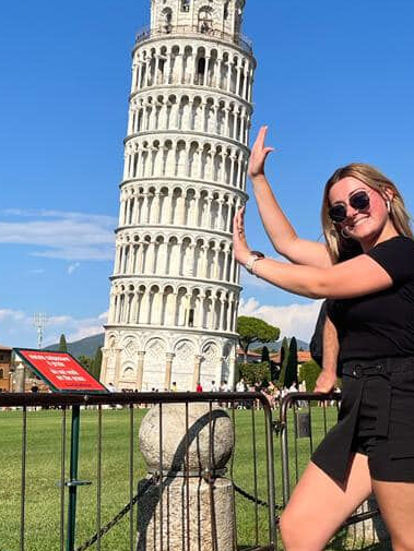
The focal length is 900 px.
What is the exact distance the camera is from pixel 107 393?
14.4 feet

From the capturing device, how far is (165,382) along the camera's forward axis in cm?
7775

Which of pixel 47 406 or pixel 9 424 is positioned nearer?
pixel 47 406

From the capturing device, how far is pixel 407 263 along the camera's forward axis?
3.35 meters

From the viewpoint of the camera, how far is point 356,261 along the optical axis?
332 centimetres

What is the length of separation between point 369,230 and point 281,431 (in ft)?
7.45

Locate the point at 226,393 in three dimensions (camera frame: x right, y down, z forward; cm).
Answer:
(11, 67, 518)

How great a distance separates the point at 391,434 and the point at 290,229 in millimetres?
990

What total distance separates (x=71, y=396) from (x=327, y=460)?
144 cm

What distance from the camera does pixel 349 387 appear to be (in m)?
3.44

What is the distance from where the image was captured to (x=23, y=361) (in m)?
5.17

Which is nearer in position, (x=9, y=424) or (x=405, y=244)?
(x=405, y=244)

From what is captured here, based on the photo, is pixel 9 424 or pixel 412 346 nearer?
pixel 412 346

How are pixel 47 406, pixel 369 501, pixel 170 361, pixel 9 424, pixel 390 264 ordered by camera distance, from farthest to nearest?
pixel 170 361
pixel 9 424
pixel 369 501
pixel 47 406
pixel 390 264

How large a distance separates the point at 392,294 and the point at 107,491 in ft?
23.9

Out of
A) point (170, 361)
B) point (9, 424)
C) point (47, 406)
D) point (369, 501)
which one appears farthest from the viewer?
point (170, 361)

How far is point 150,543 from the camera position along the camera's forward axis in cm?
485

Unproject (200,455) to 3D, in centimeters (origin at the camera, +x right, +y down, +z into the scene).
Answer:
(-3, 95, 479)

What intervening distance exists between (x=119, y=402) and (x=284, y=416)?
1223 millimetres

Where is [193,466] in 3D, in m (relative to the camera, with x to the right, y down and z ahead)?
(-0.07, 1.01, 4.81)

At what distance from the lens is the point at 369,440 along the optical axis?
3365mm

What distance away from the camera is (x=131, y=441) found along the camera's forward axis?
15.8 ft

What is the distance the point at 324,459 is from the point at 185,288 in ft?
251
